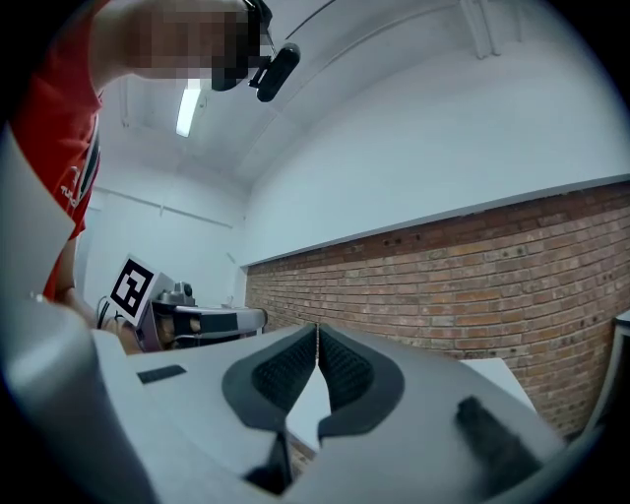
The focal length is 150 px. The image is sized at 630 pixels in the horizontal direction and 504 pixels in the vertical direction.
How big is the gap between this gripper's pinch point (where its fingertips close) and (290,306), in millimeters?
1475

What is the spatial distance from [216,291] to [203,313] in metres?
2.657

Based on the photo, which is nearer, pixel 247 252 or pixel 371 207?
pixel 371 207

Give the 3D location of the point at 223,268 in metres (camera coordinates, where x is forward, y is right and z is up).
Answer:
(2.341, -1.635, -0.283)

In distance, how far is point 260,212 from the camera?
2.218 m

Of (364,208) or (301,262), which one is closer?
(364,208)

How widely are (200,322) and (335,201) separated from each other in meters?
1.136

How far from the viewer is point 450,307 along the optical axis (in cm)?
58.2

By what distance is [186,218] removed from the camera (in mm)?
2005

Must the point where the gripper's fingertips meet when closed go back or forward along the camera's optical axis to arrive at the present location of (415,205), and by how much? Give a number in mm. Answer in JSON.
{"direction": "forward", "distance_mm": 588}

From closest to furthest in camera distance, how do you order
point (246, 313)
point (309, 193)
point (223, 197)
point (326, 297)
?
point (246, 313) → point (326, 297) → point (309, 193) → point (223, 197)

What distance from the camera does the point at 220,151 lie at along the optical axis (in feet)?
6.889

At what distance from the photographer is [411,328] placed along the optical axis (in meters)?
0.692

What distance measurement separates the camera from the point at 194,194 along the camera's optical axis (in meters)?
2.123

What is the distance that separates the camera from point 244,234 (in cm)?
254.9

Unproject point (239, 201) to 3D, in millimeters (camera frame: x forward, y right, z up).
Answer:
(2731, -1580, 1033)

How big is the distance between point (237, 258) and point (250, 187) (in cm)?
158.0

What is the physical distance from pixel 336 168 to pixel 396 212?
71.6 cm

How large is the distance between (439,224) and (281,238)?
1.401 meters

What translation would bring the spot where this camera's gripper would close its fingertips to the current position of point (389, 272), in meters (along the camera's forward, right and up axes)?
(0.759, 0.453, -0.072)

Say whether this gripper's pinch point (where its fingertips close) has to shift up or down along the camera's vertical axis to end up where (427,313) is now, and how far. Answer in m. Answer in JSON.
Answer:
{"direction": "down", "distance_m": 0.277}

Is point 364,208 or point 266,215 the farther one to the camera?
point 266,215

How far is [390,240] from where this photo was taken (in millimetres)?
902

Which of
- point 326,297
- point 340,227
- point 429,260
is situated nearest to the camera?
point 429,260

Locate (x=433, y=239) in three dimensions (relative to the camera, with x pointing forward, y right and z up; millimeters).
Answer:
(713, 656, 70)

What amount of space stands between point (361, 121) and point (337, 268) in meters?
1.376

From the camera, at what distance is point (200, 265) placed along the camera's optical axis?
207.8 cm
